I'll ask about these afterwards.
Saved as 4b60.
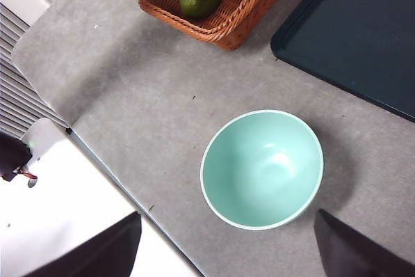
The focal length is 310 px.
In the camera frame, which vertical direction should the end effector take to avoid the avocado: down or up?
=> down
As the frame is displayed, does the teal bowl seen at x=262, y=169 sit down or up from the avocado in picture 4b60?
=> down
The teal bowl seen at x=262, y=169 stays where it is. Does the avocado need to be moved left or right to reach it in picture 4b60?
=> right
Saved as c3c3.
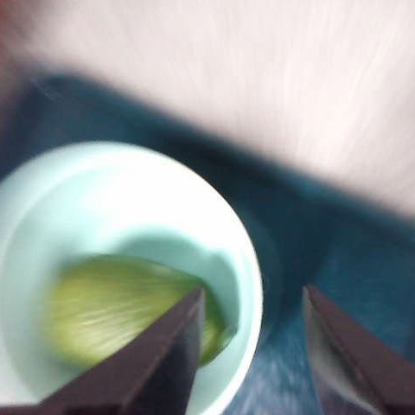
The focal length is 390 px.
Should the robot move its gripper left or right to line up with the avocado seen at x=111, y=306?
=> left
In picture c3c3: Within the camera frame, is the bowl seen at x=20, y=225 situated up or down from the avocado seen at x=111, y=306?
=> up
